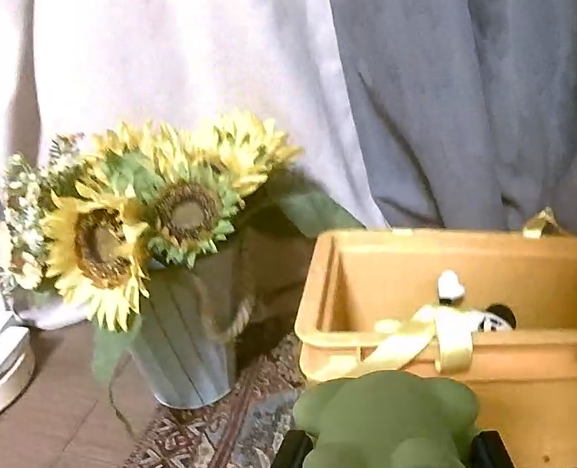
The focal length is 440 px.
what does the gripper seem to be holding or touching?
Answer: a soft-looking green object
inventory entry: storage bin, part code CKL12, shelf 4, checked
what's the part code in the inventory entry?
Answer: CKL12
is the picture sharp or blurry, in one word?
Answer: blurry
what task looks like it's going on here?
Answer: putting things in a box
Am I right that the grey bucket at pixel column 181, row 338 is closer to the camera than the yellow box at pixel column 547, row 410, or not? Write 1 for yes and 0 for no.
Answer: 0
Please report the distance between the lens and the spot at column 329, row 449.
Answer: 8.5 cm
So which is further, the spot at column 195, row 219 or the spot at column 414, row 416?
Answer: the spot at column 195, row 219
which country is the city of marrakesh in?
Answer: morocco
